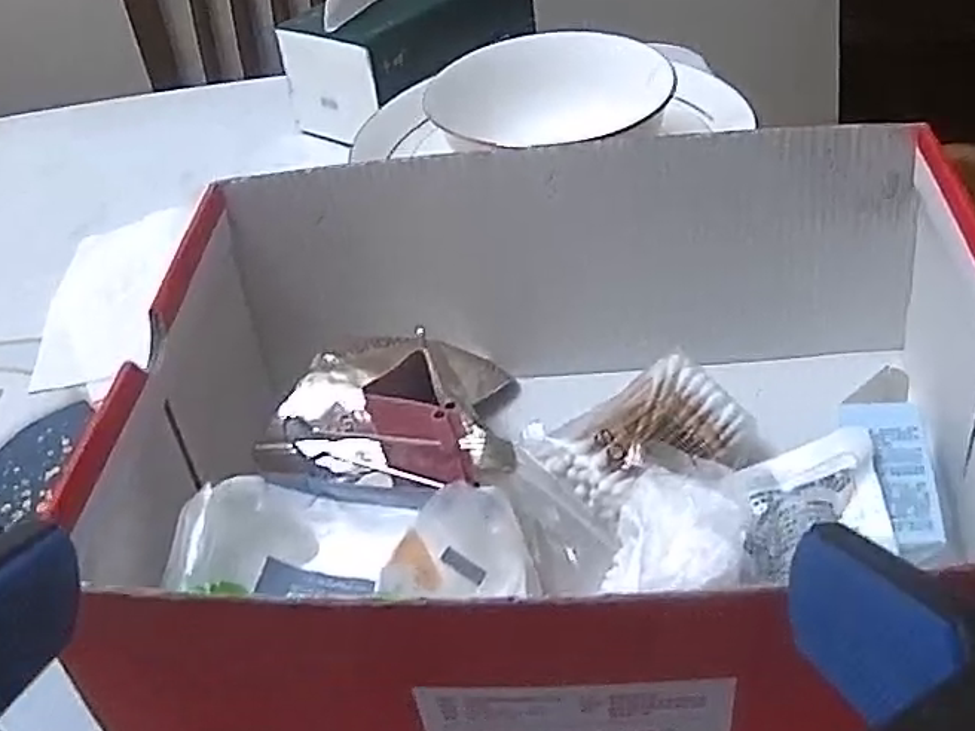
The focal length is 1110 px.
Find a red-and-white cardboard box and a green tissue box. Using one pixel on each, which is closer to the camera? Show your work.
Red-and-white cardboard box: at (804, 262), depth ~ 42.1 cm
Green tissue box: at (407, 34), depth ~ 64.0 cm
Comparison: 42.1 < 64.0
Closer: red-and-white cardboard box
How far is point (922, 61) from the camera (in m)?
2.33
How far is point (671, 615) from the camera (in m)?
0.23
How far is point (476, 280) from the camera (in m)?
0.44
